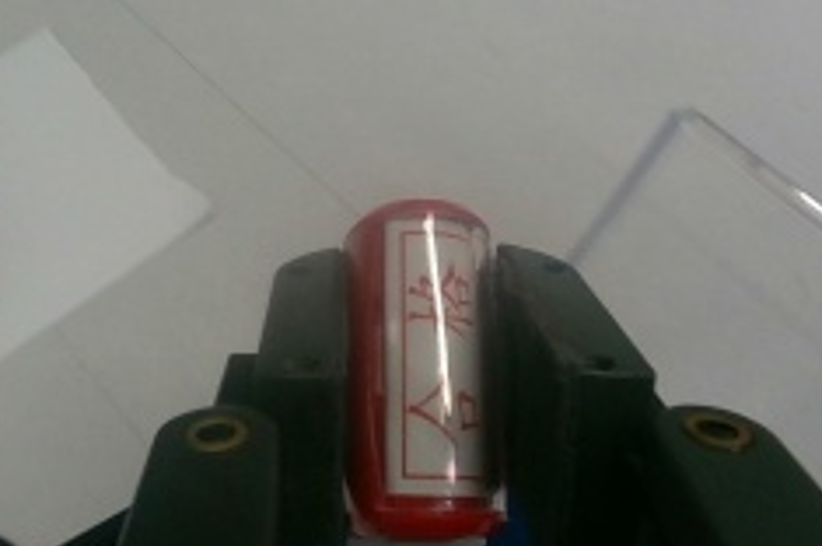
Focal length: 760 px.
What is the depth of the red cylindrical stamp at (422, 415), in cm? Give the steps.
Real size ~ 4.2 cm
Endpoints: (414, 200), (428, 543)
Apparent size = sqrt((428 - 414)**2 + (543 - 200)**2) = 343 px
Depth = focal length * real size / apparent size = 760 * 4.2 / 343 = 9.3 cm
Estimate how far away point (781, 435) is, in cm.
20.5
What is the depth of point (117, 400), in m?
0.207
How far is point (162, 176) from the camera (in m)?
0.245
